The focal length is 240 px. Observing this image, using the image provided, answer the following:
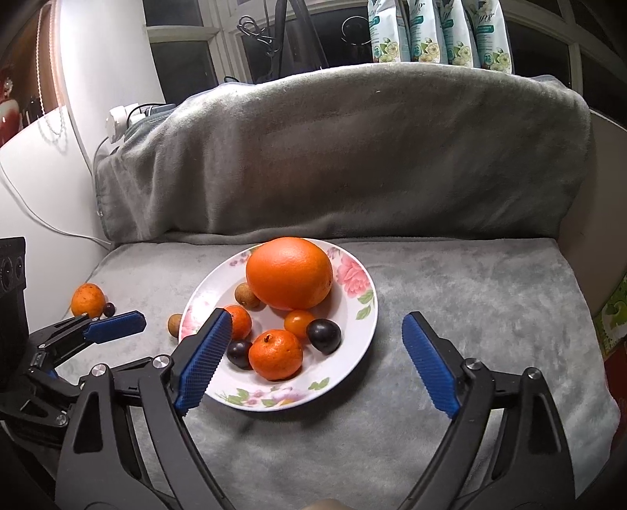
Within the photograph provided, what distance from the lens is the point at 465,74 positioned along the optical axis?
141 mm

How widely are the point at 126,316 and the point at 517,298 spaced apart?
1.154 ft

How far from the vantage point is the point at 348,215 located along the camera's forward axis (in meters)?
0.283

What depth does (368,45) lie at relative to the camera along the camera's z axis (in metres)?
1.006

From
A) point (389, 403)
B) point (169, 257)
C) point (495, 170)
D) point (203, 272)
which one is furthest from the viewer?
point (169, 257)

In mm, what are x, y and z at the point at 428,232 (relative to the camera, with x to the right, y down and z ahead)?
(136, -26, 263)

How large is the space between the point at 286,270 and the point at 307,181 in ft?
0.391

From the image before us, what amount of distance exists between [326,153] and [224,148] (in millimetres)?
119

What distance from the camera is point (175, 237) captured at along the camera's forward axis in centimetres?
38.2

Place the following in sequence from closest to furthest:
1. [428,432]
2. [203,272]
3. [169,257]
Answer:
1. [428,432]
2. [203,272]
3. [169,257]

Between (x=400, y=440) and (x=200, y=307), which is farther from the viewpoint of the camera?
(x=200, y=307)

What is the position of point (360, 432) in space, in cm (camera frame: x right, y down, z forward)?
(3.2, 12.2, 13.1)

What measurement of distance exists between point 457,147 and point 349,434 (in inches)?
10.35

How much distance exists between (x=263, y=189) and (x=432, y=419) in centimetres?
28.2

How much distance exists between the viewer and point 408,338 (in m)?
0.105

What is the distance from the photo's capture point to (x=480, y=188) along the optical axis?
207mm

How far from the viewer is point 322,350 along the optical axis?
17.2cm

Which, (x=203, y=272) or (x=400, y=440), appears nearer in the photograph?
(x=400, y=440)

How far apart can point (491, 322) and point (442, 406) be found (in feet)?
0.493

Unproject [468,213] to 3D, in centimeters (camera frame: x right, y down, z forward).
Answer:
(17.5, -4.6, 23.0)

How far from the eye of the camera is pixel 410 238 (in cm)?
27.3

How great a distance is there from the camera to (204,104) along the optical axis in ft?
0.753

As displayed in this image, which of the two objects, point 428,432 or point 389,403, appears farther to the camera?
point 389,403
